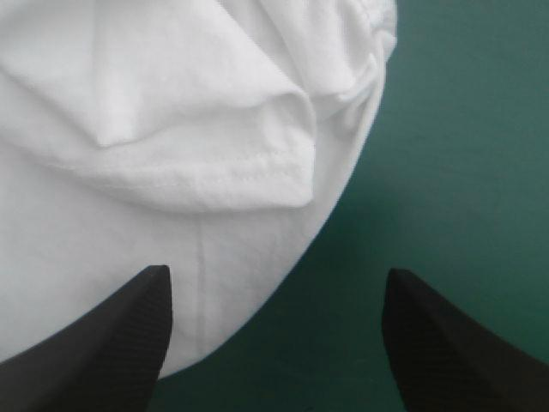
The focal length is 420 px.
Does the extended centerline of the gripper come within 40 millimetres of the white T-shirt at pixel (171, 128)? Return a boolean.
False
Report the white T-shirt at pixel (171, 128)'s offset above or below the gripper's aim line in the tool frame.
The up/down move of the end effector in its own frame that lines it up with the white T-shirt at pixel (171, 128) is 45 millimetres up.
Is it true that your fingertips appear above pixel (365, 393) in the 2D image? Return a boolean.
True.
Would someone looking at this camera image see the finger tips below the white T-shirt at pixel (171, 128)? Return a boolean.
True.
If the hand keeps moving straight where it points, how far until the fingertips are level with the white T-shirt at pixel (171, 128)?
Depth-wise, along the approach, the white T-shirt at pixel (171, 128) lies in front of the fingers by 21 millimetres.
